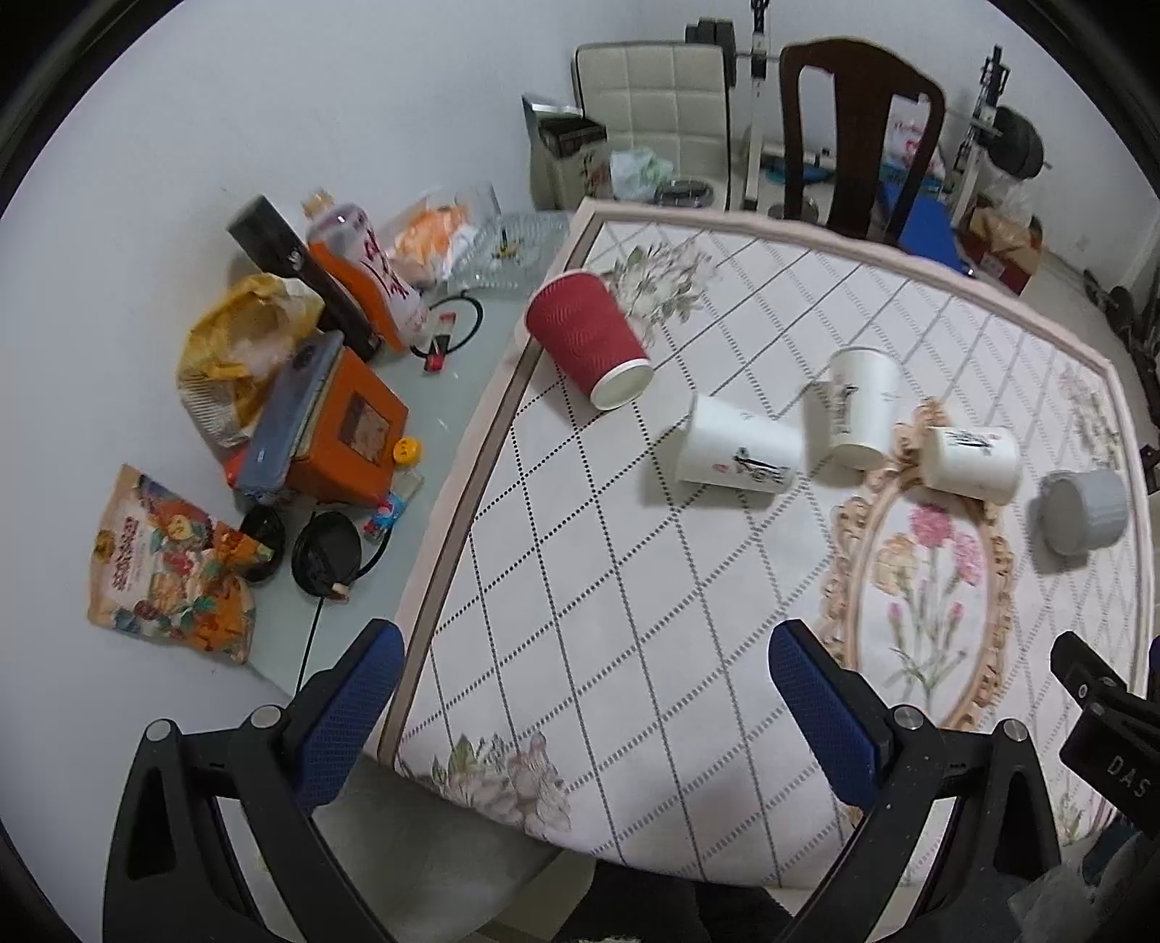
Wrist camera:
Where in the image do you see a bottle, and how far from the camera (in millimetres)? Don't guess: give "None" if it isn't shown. (370, 269), 382 mm
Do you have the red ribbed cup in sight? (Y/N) Y
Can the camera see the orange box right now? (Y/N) Y
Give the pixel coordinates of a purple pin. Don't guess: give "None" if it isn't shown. None
